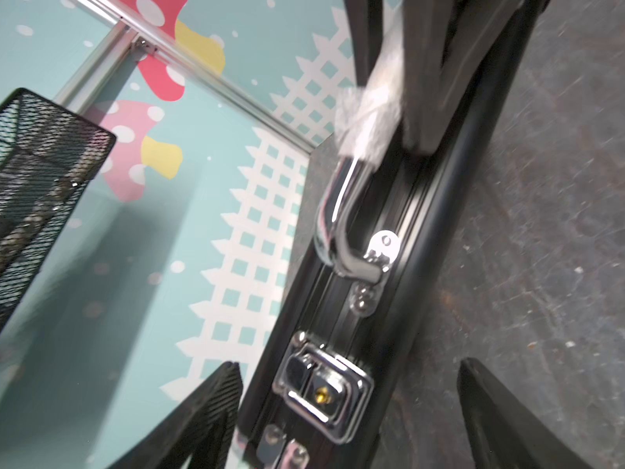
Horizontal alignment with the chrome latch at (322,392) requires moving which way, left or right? left
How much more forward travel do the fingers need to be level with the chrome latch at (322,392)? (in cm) 0.7cm
